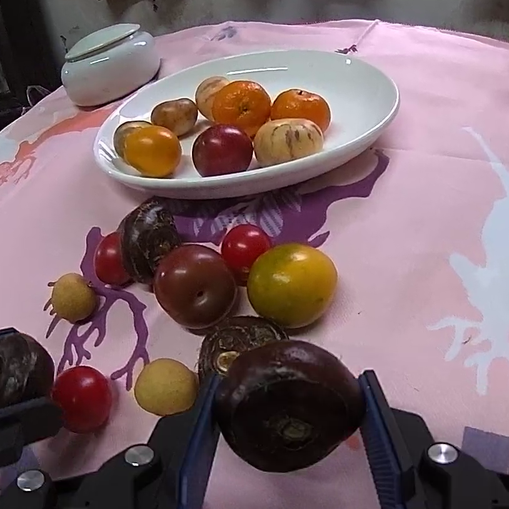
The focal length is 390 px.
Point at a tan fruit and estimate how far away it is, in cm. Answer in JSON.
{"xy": [282, 140], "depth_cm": 22.3}
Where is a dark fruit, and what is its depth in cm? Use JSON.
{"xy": [289, 402], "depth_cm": 9.8}
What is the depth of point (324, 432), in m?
0.10
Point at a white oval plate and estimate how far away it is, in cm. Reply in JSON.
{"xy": [361, 97], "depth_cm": 30.3}
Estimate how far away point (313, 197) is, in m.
0.24
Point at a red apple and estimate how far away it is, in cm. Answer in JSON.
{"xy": [222, 151], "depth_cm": 23.1}
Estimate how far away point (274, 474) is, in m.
0.14
